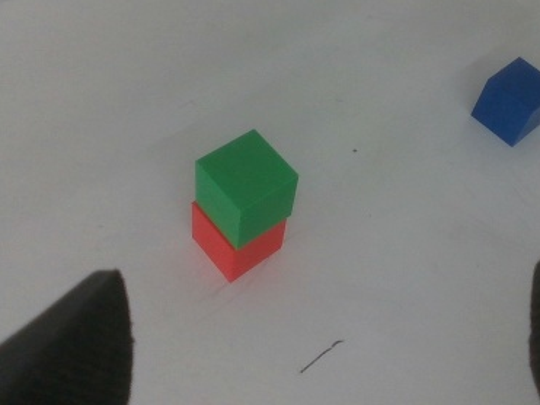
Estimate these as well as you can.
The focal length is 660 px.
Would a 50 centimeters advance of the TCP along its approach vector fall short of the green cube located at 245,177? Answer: No
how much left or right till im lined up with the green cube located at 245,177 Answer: Left by 5 centimeters
